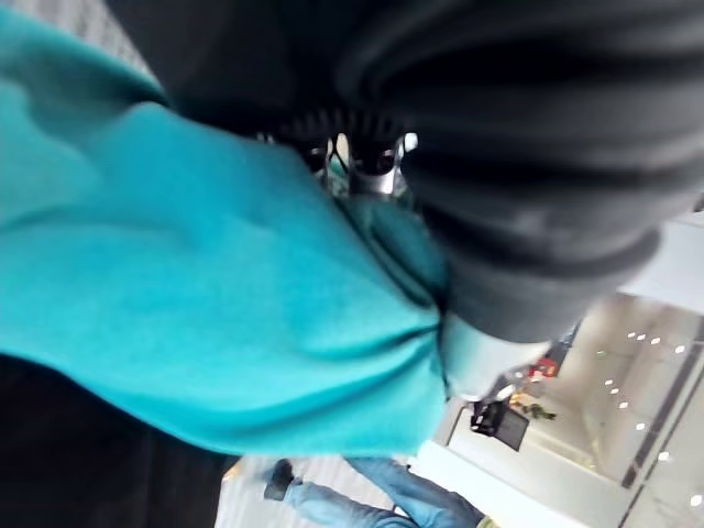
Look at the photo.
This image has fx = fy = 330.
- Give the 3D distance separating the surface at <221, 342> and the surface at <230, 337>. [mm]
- 3 mm.
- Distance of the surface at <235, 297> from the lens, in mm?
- 80 mm.
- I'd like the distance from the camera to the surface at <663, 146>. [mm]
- 51 mm.
